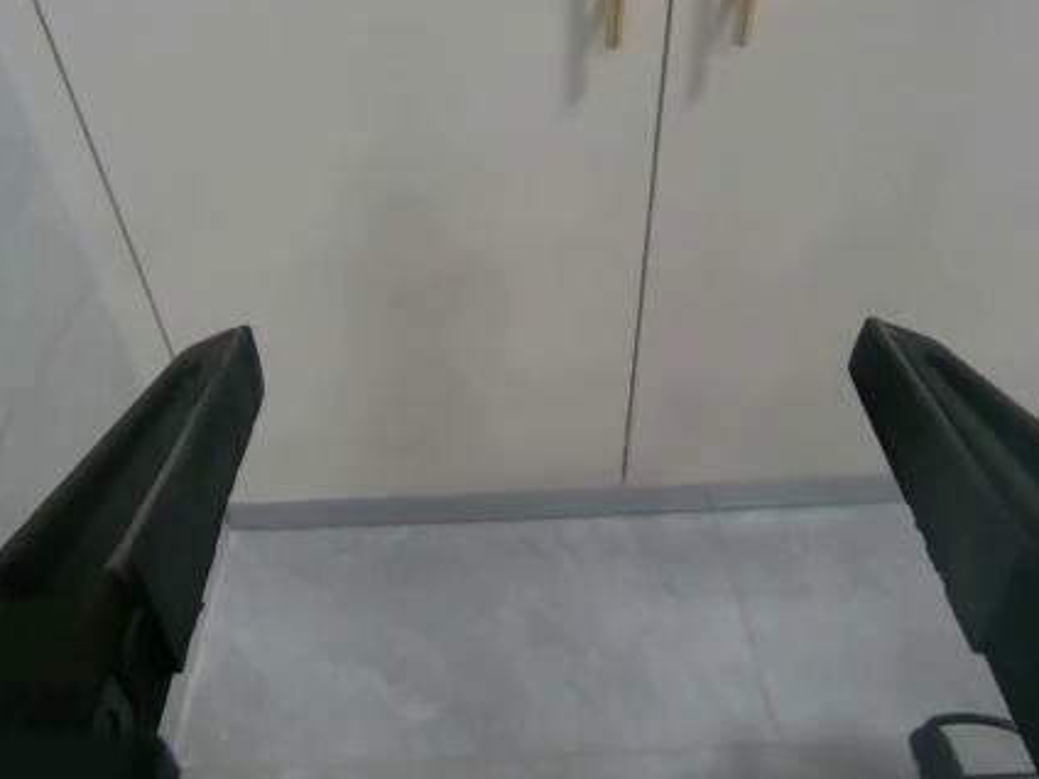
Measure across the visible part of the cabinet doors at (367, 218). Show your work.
True span ≈ 38.8 cm
Edge pixels: (126, 218), (643, 218)
Apparent span = 643 - 126 = 517 px
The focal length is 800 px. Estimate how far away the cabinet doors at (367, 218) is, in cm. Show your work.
Depth = focal length * true span / apparent span = 800 * 38.8 / 517 = 60.0 cm
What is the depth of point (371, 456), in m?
0.775
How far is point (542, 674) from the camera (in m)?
0.787
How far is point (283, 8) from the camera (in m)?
0.502
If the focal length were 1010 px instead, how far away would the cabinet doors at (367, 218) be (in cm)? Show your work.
Depth = focal length * true span / apparent span = 1010 * 38.8 / 517 = 75.8 cm
